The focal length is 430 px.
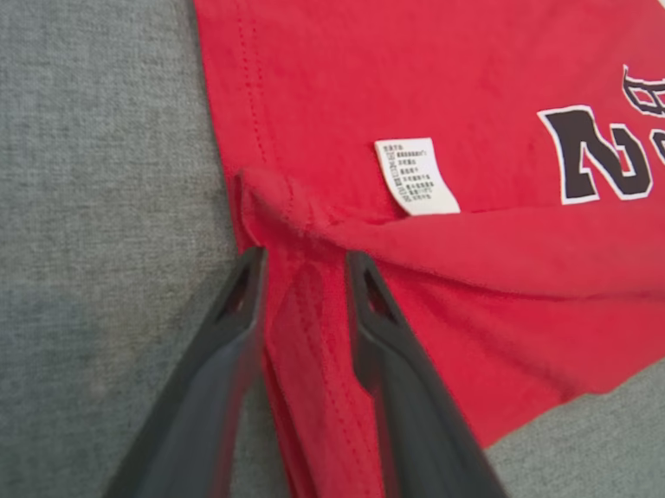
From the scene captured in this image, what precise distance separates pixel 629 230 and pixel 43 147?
0.742 ft

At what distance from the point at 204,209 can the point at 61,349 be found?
47 millimetres

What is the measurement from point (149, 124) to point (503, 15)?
0.526ft

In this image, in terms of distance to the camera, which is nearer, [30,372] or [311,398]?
[30,372]

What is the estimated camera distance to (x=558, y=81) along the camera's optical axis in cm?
19.7

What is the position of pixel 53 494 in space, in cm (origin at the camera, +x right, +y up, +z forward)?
(-6.0, -5.3, 8.5)

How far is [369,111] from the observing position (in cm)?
14.2

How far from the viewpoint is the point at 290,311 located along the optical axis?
0.388 ft

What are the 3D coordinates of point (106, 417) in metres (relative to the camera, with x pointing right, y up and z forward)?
(-0.051, -0.039, 0.092)

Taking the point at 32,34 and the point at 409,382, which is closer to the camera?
the point at 409,382

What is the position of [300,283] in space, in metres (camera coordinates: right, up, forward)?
(-0.009, -0.010, 0.121)

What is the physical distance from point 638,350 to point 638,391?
0.71 inches

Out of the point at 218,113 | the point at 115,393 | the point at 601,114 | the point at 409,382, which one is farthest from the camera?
the point at 601,114

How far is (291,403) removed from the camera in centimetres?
11.3

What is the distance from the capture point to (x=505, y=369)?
15.2 centimetres

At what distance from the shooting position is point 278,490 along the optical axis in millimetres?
111

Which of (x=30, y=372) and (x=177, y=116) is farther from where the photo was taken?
(x=177, y=116)

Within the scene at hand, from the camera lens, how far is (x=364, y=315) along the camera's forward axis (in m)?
0.08

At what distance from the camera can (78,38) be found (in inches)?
3.95

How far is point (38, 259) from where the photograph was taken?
89 mm

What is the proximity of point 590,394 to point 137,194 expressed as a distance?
7.19 inches

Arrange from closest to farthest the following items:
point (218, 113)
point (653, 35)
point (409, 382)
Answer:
point (409, 382) → point (218, 113) → point (653, 35)

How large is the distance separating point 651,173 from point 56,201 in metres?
0.26
